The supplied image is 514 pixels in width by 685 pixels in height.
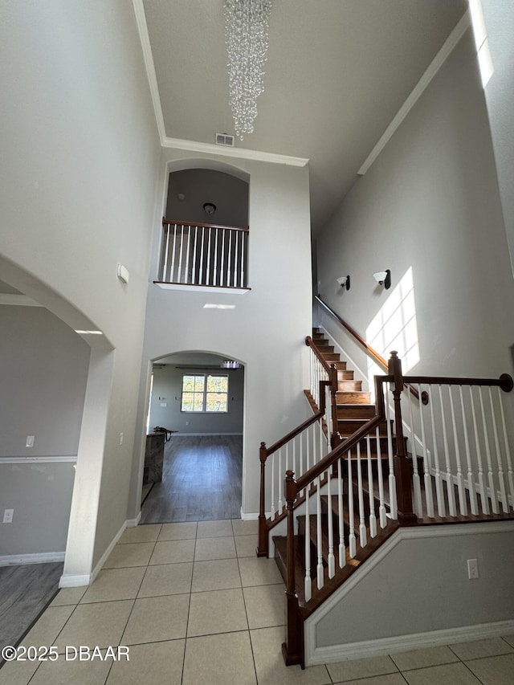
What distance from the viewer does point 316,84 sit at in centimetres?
378

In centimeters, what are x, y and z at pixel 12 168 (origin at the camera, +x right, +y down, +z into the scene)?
(-114, -81, 134)

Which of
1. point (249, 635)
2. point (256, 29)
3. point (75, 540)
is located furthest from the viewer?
point (256, 29)

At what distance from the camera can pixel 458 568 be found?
6.51ft

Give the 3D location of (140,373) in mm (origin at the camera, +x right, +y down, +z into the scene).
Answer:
(-1541, 416, 3818)

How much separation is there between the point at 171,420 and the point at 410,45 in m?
11.1

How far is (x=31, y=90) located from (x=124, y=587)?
3.50m

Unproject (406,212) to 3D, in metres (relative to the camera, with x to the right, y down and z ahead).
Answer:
(2.01, -1.75, 3.86)

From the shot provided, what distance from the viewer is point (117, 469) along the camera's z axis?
3096 mm

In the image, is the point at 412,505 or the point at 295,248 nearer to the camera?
the point at 412,505

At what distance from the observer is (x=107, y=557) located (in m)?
2.84

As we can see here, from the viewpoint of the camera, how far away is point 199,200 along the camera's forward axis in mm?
6301

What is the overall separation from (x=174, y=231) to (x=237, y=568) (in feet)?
14.3

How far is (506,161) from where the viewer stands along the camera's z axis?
56.8 inches

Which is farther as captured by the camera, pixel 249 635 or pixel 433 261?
pixel 433 261

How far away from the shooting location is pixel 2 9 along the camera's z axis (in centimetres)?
126

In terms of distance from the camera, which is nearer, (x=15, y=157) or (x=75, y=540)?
(x=15, y=157)

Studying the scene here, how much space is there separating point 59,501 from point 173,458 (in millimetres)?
4771

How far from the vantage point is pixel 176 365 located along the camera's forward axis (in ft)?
36.6

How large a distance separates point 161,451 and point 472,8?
6.57 meters

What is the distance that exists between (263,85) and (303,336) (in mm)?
3391

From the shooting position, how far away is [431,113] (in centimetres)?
354

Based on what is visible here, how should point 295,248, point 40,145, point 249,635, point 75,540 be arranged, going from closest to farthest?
point 40,145, point 249,635, point 75,540, point 295,248
